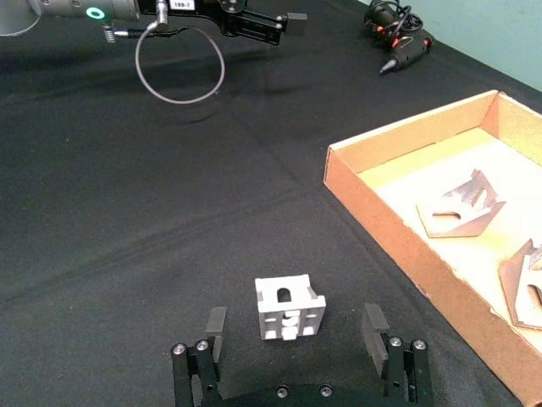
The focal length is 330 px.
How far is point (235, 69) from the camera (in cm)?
42.7
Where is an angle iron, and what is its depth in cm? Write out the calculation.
Location: (290, 307)
Endpoints: (258, 310), (326, 304)
Size in pixels = √((326 − 258)² + (310 − 304)²) = 68 px
True size ≈ 3.5 cm
Distance = focal length × true size / size in pixels = 330 × 3.5 / 68 = 17.0 cm
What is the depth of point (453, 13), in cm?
74.4
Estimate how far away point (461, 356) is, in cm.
19.6
